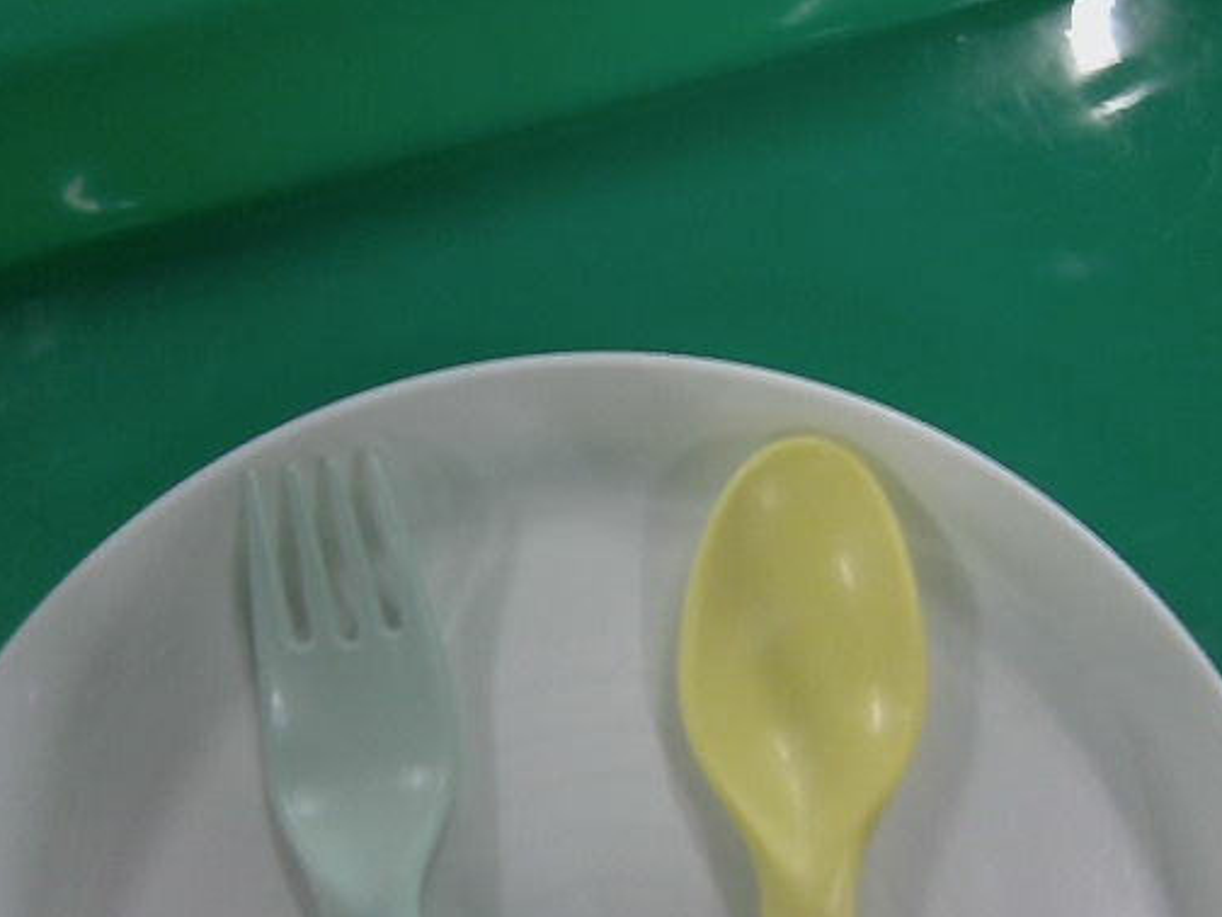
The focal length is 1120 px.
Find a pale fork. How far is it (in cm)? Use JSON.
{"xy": [357, 714], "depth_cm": 15.0}
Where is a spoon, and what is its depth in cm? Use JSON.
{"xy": [801, 641], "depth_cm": 15.1}
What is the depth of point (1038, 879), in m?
0.156
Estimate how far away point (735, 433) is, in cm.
15.3
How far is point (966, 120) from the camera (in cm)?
17.3
